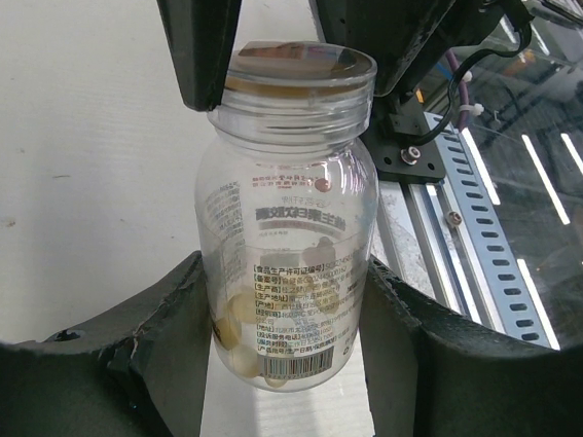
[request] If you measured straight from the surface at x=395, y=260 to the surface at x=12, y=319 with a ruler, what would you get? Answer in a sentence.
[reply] The surface at x=12, y=319 lies at a distance from the surface at x=395, y=260 of about 196 mm.
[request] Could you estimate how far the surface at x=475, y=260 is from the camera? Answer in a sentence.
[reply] The camera's distance to the surface at x=475, y=260 comes out to 278 mm.
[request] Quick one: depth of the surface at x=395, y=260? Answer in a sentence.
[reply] From where the picture was taken, the surface at x=395, y=260 is about 248 mm away.
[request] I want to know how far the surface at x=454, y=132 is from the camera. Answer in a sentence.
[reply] Along the camera's viewing axis, the surface at x=454, y=132 is 342 mm out.
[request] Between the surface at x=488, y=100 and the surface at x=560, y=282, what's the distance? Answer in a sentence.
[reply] Between the surface at x=488, y=100 and the surface at x=560, y=282, the distance is 185 mm.
